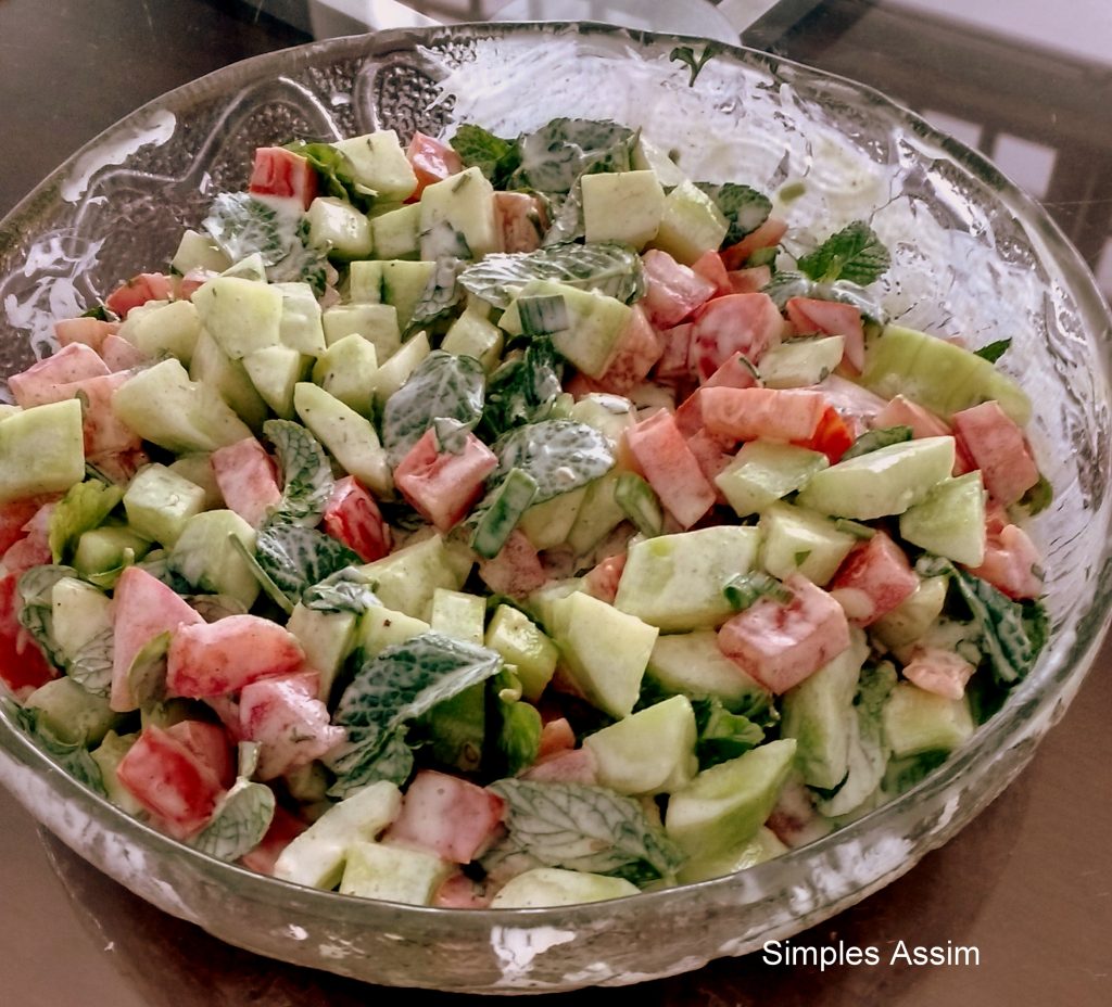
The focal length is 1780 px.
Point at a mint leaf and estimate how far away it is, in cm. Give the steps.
Location: (585, 828)
Endpoints: (490, 788), (681, 859)
Size in the image = sqrt((681 - 490)^2 + (859 - 788)^2) = 204 px
Physical size ≈ 3.6 cm
Distance from the camera = focal length * physical size / size in the image = 1780 * 3.6 / 204 = 31.4 cm
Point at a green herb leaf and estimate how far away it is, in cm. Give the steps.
Location: (847, 257)
Endpoints: (799, 267), (886, 249)
Size in the image = sqrt((886 - 799)^2 + (267 - 249)^2) = 89 px
Physical size ≈ 2.1 cm
Distance from the camera = focal length * physical size / size in the image = 1780 * 2.1 / 89 = 42.0 cm
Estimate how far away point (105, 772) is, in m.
0.337
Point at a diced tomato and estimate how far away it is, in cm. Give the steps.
Location: (140, 625)
Endpoints: (112, 708), (155, 578)
Size in the image = sqrt((155 - 112)^2 + (708 - 578)^2) = 137 px
Physical size ≈ 2.6 cm
Distance from the camera = focal length * physical size / size in the image = 1780 * 2.6 / 137 = 33.8 cm
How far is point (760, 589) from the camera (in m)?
0.338
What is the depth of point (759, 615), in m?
0.335
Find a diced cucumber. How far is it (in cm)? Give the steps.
Location: (938, 374)
Endpoints: (868, 353), (1030, 404)
Size in the image = sqrt((1030 - 868)^2 + (404 - 353)^2) = 170 px
Physical size ≈ 3.8 cm
Distance from the camera = focal length * physical size / size in the image = 1780 * 3.8 / 170 = 39.8 cm
